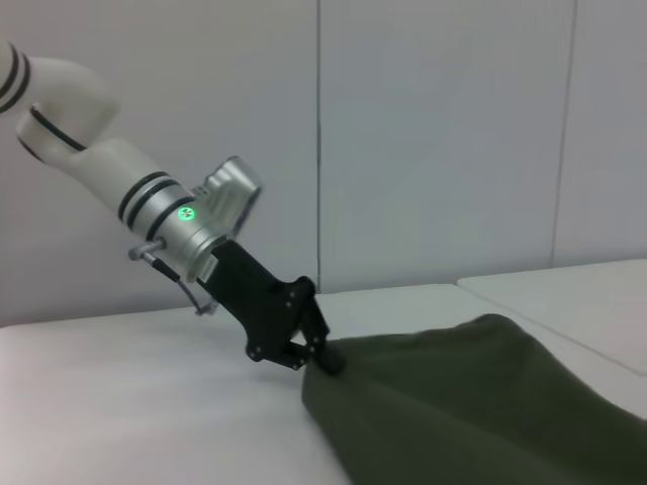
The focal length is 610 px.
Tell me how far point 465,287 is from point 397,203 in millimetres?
150

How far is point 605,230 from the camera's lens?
98.3cm

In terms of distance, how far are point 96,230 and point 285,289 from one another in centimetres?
34.5

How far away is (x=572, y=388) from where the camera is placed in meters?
0.506

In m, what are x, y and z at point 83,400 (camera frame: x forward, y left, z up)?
(0.519, 0.206, -0.132)

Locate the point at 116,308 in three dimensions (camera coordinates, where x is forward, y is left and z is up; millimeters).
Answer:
(764, 263, -81)

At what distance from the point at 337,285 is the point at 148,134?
12.60 inches

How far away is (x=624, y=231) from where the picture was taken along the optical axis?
0.994 meters

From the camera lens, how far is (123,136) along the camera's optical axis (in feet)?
2.373

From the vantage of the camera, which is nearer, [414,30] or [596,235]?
[414,30]

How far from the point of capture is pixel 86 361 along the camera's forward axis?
60.0cm

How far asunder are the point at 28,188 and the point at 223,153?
0.739 feet

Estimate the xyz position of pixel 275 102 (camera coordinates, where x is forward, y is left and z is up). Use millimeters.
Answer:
(772, 67, 178)

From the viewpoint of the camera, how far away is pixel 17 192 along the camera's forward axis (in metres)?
0.702

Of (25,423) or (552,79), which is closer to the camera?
(25,423)

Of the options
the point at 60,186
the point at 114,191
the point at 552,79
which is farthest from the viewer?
the point at 552,79

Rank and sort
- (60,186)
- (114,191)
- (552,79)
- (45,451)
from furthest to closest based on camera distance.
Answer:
(552,79) > (60,186) > (114,191) > (45,451)

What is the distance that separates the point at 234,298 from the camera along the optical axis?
1.660 ft

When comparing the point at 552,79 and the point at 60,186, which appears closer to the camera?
the point at 60,186

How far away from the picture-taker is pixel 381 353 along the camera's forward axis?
1.875 ft

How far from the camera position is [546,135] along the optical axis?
90.7cm

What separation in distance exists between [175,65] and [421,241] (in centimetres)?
40.9

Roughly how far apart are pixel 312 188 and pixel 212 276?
0.329 metres
